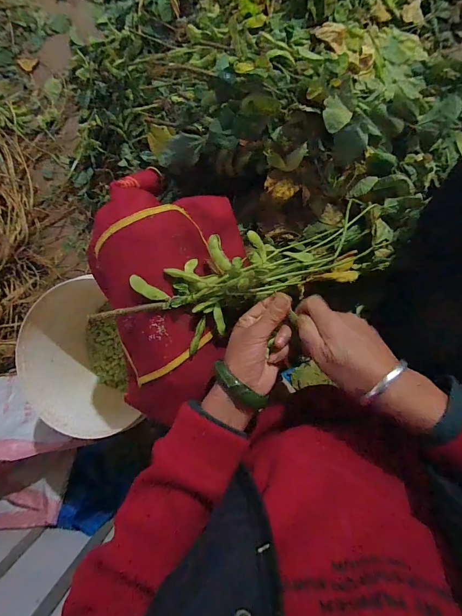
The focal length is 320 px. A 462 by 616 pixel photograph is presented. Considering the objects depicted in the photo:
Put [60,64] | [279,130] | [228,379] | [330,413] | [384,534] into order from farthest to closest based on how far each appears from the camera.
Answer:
[60,64] → [279,130] → [330,413] → [228,379] → [384,534]

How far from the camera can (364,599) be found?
185 mm

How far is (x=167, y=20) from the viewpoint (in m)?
0.62

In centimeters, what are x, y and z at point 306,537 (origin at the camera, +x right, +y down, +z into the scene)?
(5.1, 15.3, 23.0)

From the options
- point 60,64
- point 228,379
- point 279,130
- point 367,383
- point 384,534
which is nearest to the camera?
point 384,534

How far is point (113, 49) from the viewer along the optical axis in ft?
2.16

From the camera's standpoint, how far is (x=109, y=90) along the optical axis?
68.6cm

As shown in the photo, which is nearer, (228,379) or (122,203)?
(228,379)

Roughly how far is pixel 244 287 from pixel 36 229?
2.487 ft

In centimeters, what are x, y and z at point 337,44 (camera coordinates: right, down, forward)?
(16.6, -41.2, 45.3)

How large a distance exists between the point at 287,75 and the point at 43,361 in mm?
617

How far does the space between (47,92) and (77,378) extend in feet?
2.54

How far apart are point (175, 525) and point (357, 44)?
0.67 m

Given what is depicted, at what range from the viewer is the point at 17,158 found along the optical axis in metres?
0.82

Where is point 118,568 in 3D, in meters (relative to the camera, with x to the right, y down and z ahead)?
(-0.098, 0.223, 0.300)

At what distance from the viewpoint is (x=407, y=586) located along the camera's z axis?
0.19m

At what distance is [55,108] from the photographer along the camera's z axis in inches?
32.07

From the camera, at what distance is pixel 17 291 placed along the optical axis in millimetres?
849

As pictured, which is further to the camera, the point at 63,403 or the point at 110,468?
the point at 110,468

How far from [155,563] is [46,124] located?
991 millimetres

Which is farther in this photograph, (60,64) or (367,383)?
(60,64)

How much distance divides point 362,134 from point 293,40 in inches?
8.99

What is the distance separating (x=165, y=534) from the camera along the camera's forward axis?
0.30m
